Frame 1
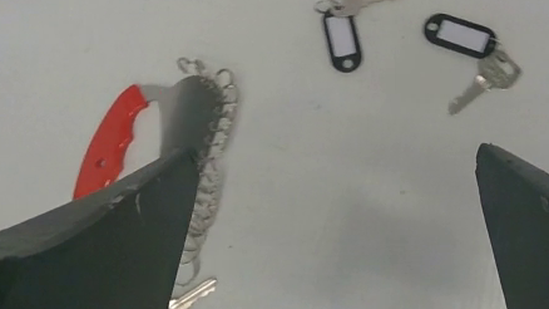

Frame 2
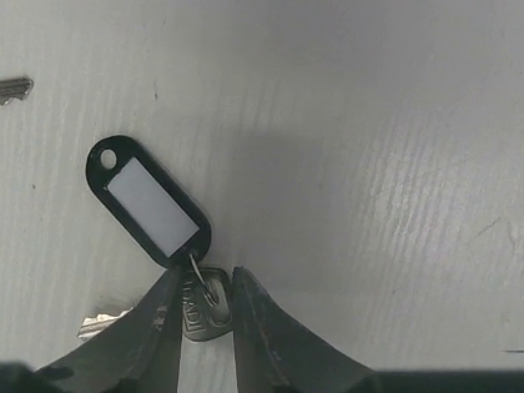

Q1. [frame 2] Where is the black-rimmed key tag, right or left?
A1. left

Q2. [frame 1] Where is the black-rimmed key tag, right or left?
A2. right

